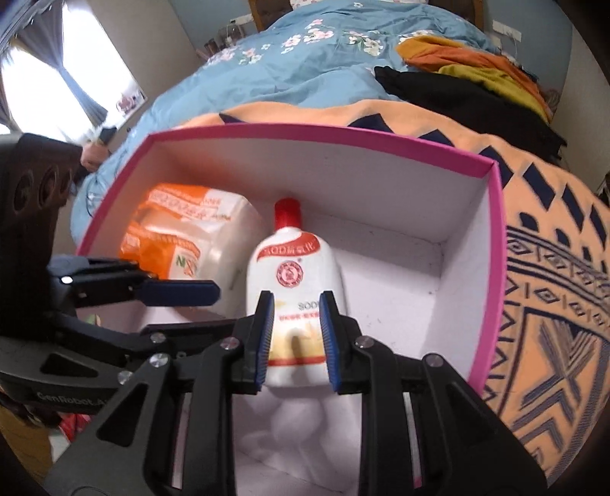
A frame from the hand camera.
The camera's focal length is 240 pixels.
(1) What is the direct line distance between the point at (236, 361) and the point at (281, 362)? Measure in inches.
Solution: approximately 2.9in
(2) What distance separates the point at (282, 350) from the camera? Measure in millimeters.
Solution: approximately 139mm
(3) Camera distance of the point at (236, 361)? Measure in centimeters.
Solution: approximately 7.4cm
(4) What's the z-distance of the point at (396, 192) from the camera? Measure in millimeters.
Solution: approximately 142mm
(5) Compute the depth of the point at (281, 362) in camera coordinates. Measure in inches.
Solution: approximately 5.4in
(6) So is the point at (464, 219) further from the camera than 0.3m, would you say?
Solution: no
